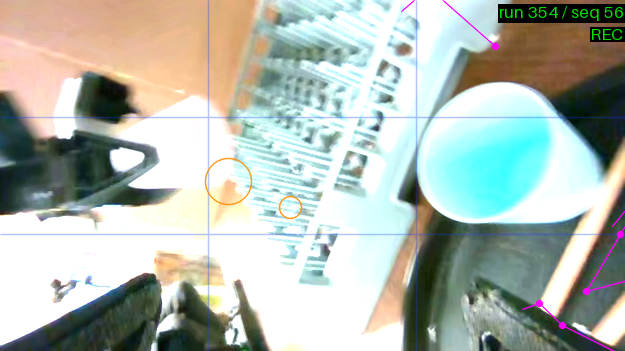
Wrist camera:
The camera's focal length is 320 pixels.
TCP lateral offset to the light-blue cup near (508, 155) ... Right: 142mm.
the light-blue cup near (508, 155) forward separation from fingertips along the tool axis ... 142mm.
